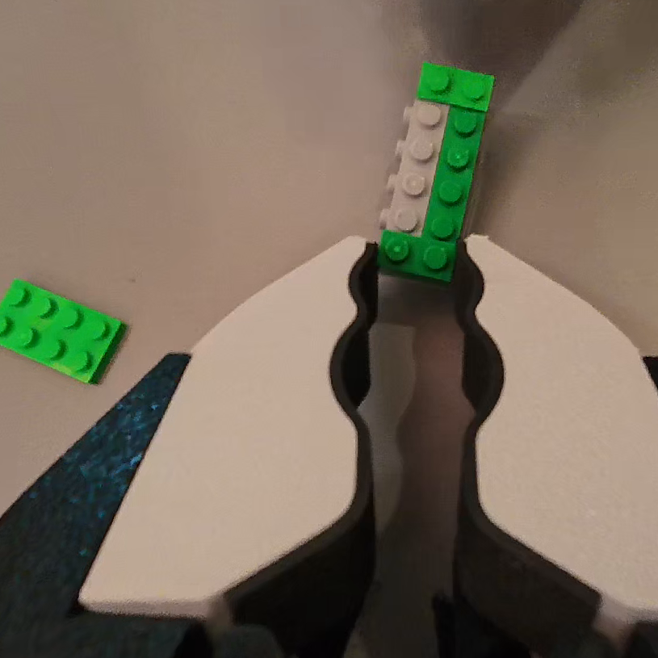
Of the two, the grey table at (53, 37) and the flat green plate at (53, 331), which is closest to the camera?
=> Closer: the flat green plate
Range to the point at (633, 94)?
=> I'd say 15.0cm.
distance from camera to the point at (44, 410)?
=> Approximately 16.5cm.
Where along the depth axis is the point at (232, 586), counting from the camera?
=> That's 6.8cm.
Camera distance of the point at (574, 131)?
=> Estimated at 15.1cm.
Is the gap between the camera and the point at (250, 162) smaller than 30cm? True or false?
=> True.
